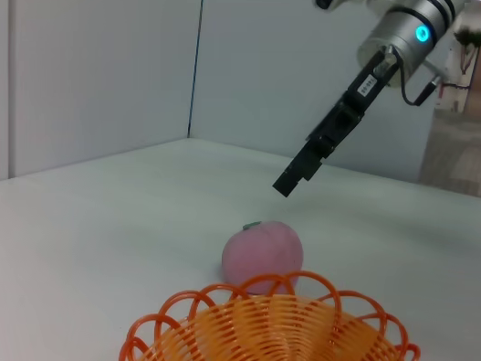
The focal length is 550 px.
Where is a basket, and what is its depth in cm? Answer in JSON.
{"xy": [272, 357], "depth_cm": 31.8}
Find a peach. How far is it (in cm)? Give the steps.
Position in the image: (262, 254)
Endpoints: (221, 260), (300, 241)
Size in the image = sqrt((300 - 221)**2 + (260 - 241)**2) = 81 px
Physical size ~ 6.0 cm
Depth = focal length * physical size / size in the image = 550 * 6.0 / 81 = 40.7 cm
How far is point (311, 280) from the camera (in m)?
0.44
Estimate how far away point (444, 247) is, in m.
0.55
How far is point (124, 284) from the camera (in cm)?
39.5
